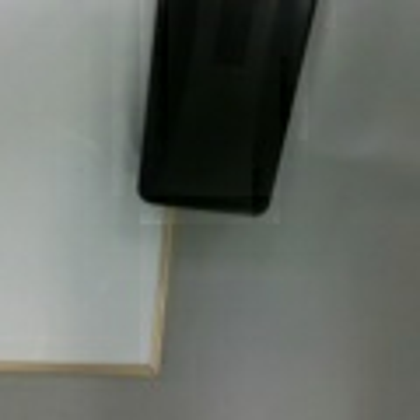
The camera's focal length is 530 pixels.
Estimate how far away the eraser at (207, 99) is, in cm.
17.8
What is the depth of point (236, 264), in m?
0.25
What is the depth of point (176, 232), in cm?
24.0
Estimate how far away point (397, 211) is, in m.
0.25
